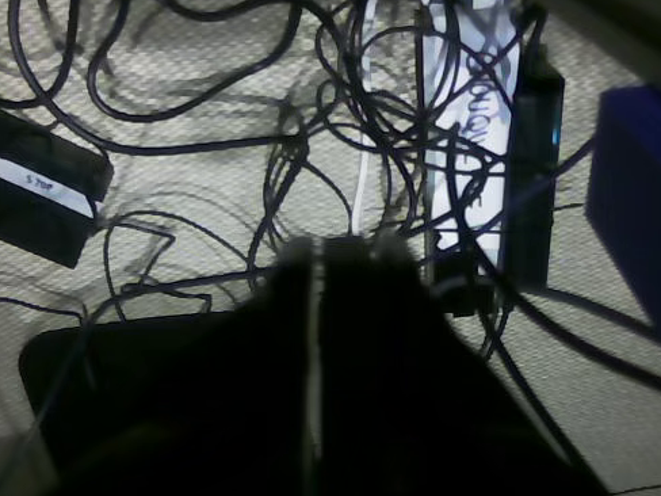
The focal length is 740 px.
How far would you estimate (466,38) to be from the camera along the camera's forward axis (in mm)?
633

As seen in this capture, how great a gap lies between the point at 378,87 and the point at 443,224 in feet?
0.47

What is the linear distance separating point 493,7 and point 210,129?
264 millimetres

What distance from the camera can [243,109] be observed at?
0.67 meters

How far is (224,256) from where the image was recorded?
0.74m

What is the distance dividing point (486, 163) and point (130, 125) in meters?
0.32

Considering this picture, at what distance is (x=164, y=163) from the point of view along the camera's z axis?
697 millimetres

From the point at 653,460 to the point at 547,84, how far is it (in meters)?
0.55

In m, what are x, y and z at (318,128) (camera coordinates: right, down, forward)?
(-0.010, -0.105, 0.678)

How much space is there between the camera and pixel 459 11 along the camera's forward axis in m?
0.62

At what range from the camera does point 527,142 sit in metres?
0.67

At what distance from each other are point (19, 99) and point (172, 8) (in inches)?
6.10

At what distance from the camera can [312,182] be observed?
702 mm

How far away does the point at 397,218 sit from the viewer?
715mm

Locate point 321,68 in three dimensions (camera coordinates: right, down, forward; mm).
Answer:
(-7, -152, 655)

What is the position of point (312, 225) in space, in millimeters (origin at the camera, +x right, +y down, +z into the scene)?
(-17, -20, 722)

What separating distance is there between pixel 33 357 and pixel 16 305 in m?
0.06

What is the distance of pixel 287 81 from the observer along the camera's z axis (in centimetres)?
66.1
